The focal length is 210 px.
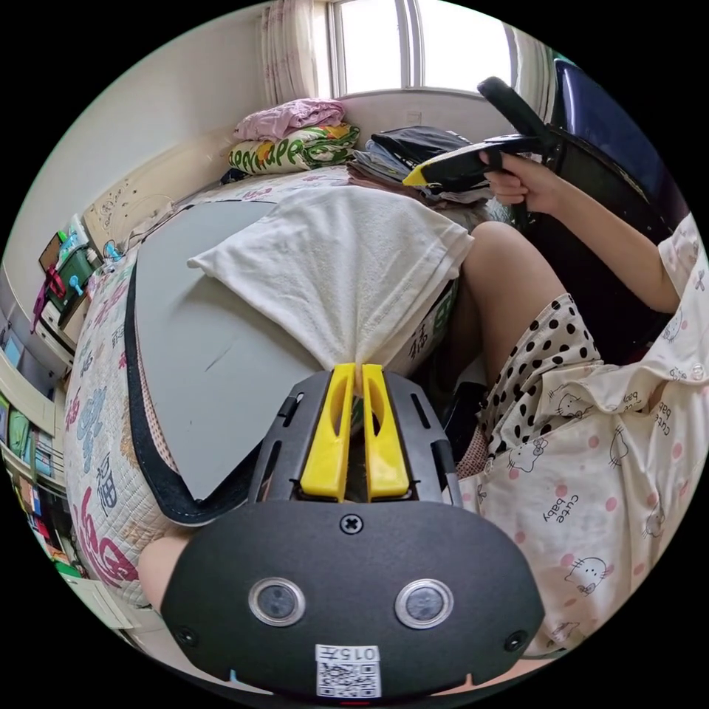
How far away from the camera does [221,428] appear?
0.238m

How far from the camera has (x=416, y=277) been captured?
11.93 inches

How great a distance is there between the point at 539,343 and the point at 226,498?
0.593 metres

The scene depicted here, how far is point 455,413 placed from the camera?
473 mm

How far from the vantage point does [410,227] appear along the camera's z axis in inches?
12.86

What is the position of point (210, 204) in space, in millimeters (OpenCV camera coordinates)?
(-989, -1060, 938)

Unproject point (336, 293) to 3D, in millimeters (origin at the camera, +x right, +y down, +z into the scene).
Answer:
(-31, -106, 310)

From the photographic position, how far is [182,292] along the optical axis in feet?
1.282

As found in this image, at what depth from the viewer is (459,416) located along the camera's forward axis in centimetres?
46.7

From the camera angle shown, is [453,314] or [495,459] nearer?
[495,459]

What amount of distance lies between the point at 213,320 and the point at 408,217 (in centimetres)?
41.4

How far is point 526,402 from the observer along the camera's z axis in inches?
12.15

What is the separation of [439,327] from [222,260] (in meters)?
0.594

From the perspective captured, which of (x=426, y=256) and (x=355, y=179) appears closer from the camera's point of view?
(x=426, y=256)

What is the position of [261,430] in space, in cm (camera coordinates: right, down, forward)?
(-12.0, 8.5, 23.8)

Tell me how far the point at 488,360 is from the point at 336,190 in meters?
0.558

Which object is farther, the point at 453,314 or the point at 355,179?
the point at 355,179

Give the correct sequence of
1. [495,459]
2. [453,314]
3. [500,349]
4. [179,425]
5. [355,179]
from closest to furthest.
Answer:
[179,425]
[495,459]
[500,349]
[453,314]
[355,179]

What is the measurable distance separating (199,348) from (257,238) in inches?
10.73

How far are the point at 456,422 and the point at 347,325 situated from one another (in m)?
0.358

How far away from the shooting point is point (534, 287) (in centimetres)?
35.2

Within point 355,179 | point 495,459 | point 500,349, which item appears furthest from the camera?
point 355,179

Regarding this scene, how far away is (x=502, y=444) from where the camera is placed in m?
0.316
